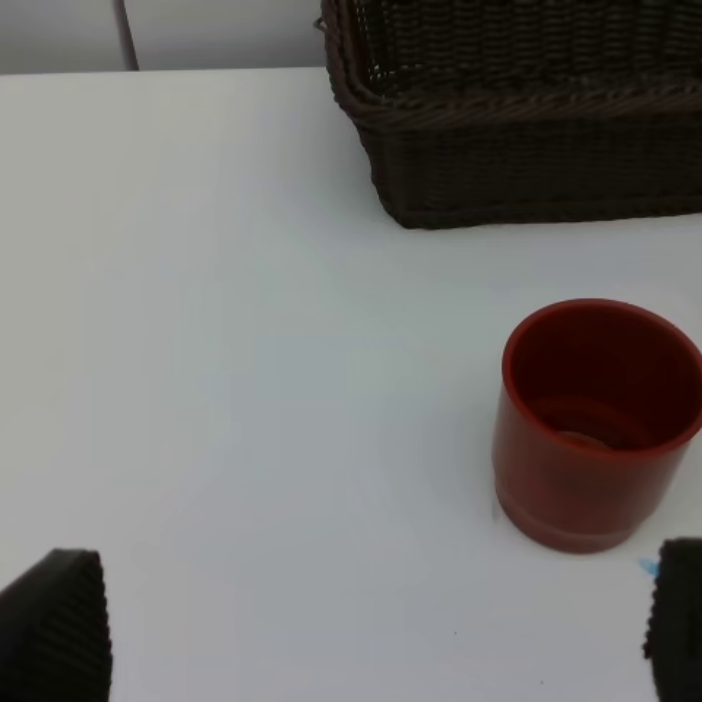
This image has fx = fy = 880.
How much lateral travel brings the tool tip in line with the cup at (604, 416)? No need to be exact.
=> 12 centimeters right or so.
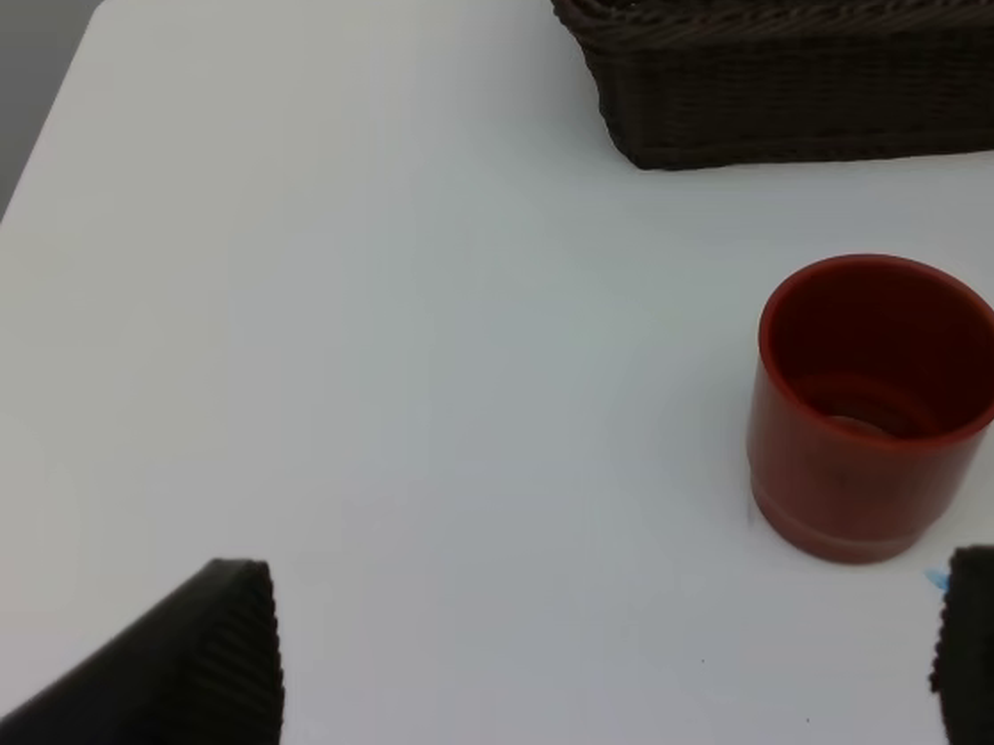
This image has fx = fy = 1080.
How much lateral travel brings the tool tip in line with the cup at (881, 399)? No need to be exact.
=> 12 centimeters right or so.
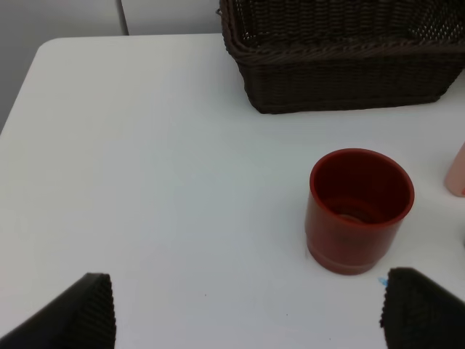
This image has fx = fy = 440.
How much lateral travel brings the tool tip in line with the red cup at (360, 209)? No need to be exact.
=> 12 centimeters right or so.
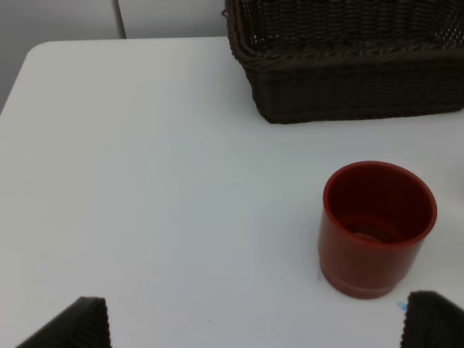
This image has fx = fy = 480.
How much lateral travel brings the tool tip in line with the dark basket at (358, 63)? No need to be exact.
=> 11 centimeters right or so.
